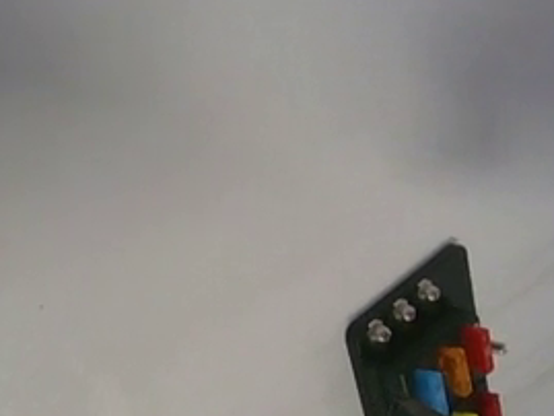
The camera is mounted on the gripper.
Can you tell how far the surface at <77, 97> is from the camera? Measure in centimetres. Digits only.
21.0

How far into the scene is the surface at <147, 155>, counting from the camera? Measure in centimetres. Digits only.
22.8

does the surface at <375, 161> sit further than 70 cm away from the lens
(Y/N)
N

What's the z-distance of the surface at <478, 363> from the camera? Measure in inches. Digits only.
12.2

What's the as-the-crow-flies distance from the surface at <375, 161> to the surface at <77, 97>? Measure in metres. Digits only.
0.123

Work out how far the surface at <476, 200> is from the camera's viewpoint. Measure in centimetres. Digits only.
34.2

